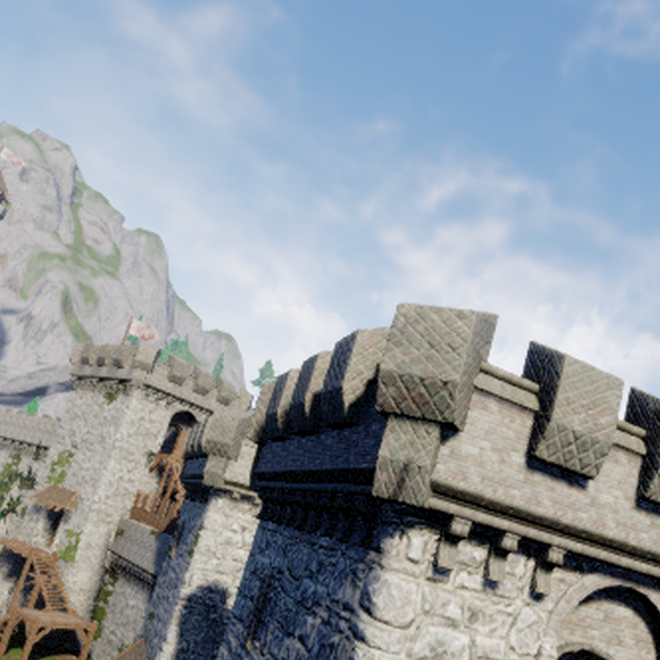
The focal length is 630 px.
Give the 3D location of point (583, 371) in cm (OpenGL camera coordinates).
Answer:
(432, -73, -1031)

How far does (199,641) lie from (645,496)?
22099 millimetres

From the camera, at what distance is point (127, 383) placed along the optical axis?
52.3 meters

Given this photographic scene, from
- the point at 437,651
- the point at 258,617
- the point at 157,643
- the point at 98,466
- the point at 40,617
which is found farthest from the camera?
the point at 98,466

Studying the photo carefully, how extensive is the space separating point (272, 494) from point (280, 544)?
180 cm

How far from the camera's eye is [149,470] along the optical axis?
2057 inches

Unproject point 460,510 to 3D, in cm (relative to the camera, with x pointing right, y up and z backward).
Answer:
(211, -292, -969)

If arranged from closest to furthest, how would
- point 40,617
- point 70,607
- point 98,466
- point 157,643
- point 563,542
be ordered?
point 563,542 → point 157,643 → point 40,617 → point 70,607 → point 98,466

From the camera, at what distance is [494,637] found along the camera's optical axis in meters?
9.84

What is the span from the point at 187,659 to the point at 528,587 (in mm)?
20709

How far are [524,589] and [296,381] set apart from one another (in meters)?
8.51

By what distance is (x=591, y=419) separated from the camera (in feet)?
33.3

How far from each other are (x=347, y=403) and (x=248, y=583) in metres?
8.00

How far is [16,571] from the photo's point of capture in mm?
52851

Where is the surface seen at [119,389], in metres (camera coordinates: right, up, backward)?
(-16.43, -5.22, -53.27)

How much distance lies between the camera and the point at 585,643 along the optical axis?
10.8 meters

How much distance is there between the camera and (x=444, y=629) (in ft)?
31.5

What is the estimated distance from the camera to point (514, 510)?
9912 mm

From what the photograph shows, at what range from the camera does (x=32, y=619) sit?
41046 mm

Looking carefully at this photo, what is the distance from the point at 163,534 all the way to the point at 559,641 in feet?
119

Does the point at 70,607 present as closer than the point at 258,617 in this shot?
No

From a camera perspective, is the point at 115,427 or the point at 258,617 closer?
the point at 258,617

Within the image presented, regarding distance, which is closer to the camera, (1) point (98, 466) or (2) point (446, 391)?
(2) point (446, 391)
